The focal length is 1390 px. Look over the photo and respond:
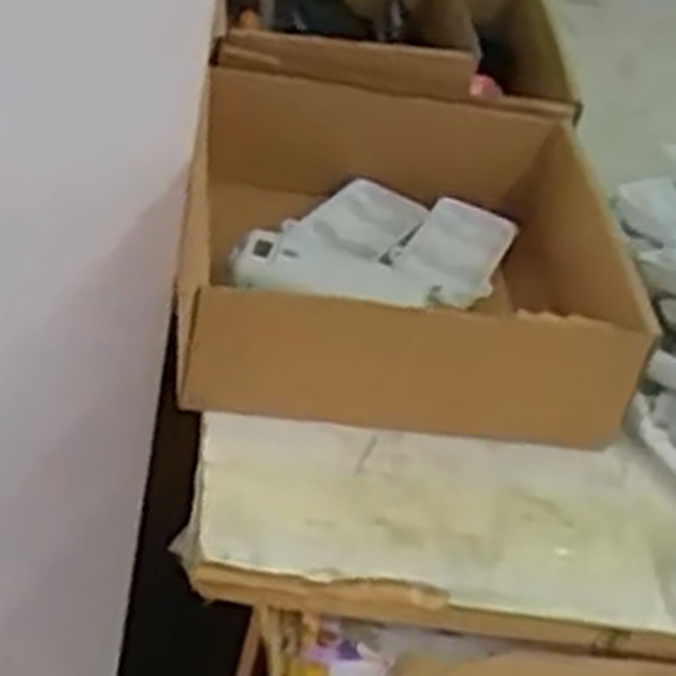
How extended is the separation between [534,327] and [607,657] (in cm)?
13.8

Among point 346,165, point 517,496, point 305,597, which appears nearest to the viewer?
point 305,597

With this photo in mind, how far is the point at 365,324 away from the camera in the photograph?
581mm

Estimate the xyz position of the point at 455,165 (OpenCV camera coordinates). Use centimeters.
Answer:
(6.1, -9.0, 73.2)

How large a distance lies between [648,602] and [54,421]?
0.981 feet

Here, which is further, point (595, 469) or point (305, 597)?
point (595, 469)

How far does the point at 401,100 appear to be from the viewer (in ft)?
2.371

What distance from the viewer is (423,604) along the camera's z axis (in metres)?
0.554

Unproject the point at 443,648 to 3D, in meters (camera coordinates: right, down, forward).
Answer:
(0.043, 0.127, 0.564)

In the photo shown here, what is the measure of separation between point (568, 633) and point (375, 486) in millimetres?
100

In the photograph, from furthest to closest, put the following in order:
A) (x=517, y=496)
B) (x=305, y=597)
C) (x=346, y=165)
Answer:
(x=346, y=165) → (x=517, y=496) → (x=305, y=597)

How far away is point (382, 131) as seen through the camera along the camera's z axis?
2.393 ft

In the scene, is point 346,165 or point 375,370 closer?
point 375,370

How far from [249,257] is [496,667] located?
220mm

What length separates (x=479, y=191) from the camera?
0.735 meters

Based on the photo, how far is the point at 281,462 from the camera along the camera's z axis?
1.921ft

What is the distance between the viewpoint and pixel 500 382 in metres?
0.596

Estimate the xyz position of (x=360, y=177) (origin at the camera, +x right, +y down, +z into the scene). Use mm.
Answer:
(12, -84, 735)

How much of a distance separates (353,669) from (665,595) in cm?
13.2

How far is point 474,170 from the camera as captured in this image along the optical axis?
0.731 metres

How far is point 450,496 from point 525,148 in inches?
8.46

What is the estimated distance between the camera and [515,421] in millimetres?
614

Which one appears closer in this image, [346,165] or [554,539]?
[554,539]
